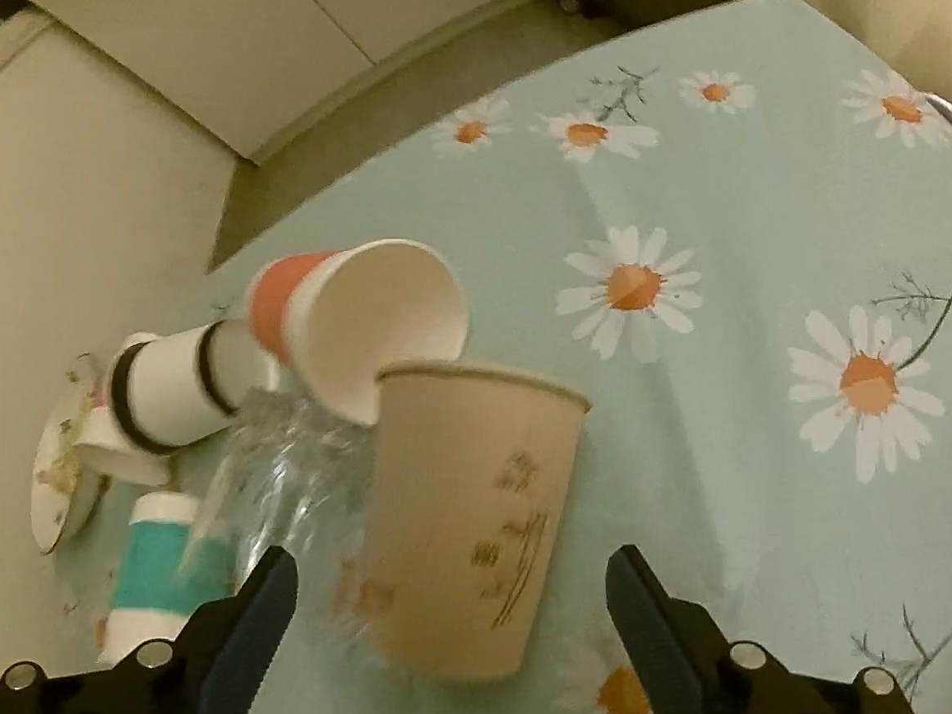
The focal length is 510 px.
### If someone pokes the right side of the teal-banded paper cup @ (153, 602) from the camera's perspective, does it slide closer or farther with respect to the beige paper cup @ (473, 442)?
Options: closer | farther
farther

### If this photo were flipped upside down, would the beige paper cup @ (473, 442) appear below the teal-banded paper cup @ (153, 602)?
Options: yes | no
yes

### If the beige paper cup @ (473, 442) is struck on the side facing toward the teal-banded paper cup @ (153, 602), which way does it get knocked from the camera's view, right or left?
Options: left | right
right

